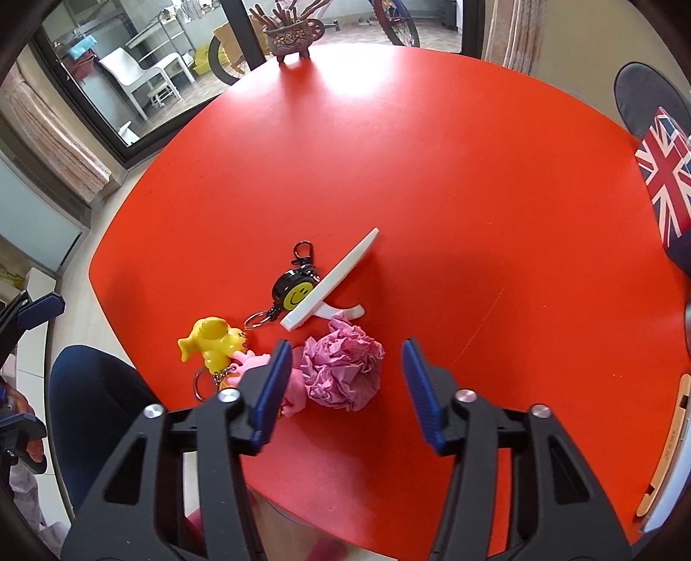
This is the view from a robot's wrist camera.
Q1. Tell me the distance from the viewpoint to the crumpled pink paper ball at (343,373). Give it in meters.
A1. 0.105

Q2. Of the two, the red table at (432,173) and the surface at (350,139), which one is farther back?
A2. surface at (350,139)

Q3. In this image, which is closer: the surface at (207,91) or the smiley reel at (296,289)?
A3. smiley reel at (296,289)

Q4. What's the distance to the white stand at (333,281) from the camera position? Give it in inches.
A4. 5.3

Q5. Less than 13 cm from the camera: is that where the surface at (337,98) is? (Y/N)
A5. N

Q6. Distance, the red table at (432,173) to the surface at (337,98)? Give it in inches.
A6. 6.0

